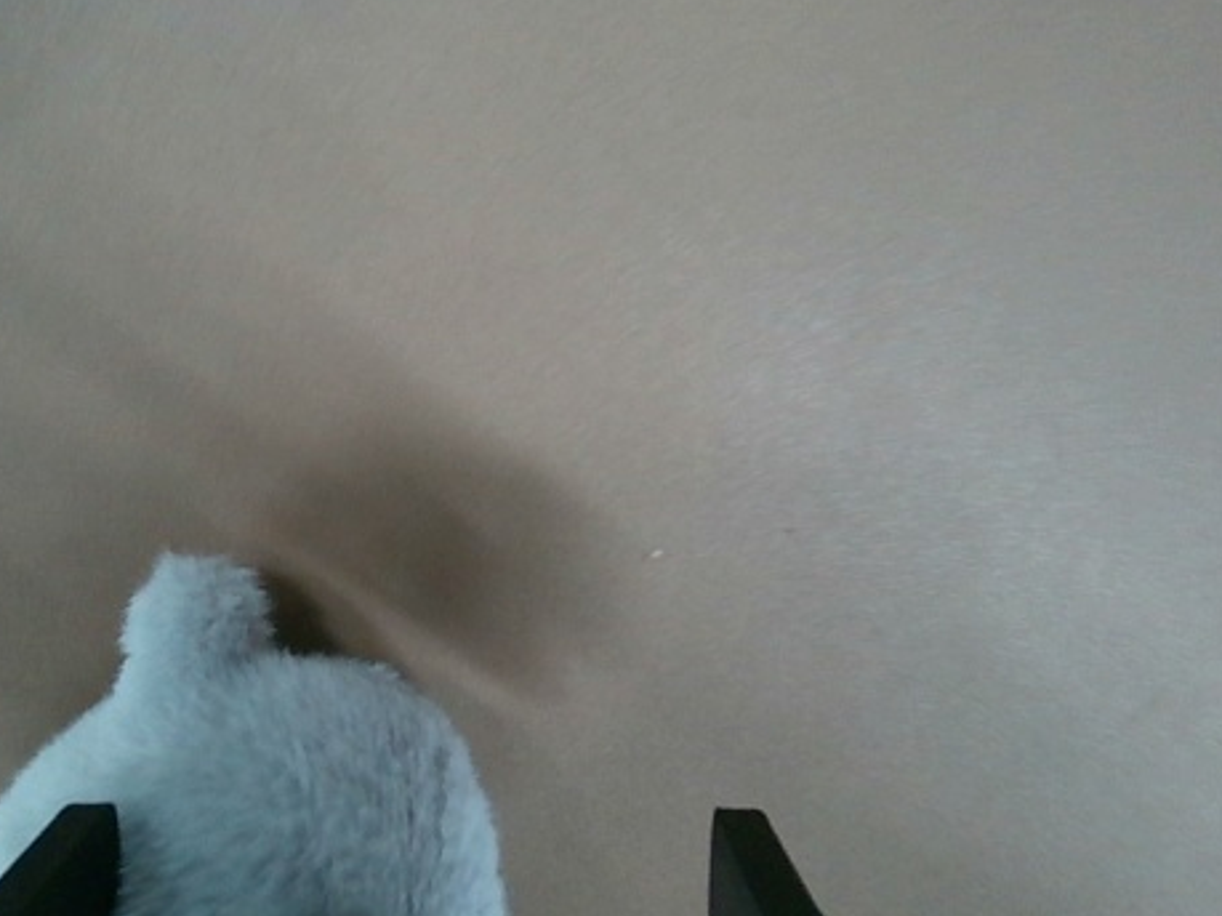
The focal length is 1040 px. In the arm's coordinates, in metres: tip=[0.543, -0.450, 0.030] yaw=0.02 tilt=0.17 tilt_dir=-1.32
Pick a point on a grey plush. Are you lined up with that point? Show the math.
Grey plush: at (288, 898)
Where the gripper would land: (414, 870)
Error right in the image: about -0.017 m
Error up in the image: about 0.010 m (measured in the arm's xy plane; from this camera angle, the point appears below the landing spot)
Image right, in the arm's axes = (cos(yaw), sin(yaw)) = (cos(0.02), sin(0.02)) = (1.000, 0.020)
Image up, in the arm's axes = (-sin(yaw), cos(yaw)) = (-0.020, 1.000)
Move = error right * image right + error up * image up = -0.017 * (1.000, 0.020) + 0.010 * (-0.020, 1.000) = (-0.017, 0.010) m
Target = tip + move = (0.543, -0.450) + (-0.017, 0.010) = (0.526, -0.440) m
Distance to move = sqrt((-0.017)^2 + 0.010^2) = 0.01972 m
Lined up (within 0.02 m)? 0.01972 < 0.02, so yes
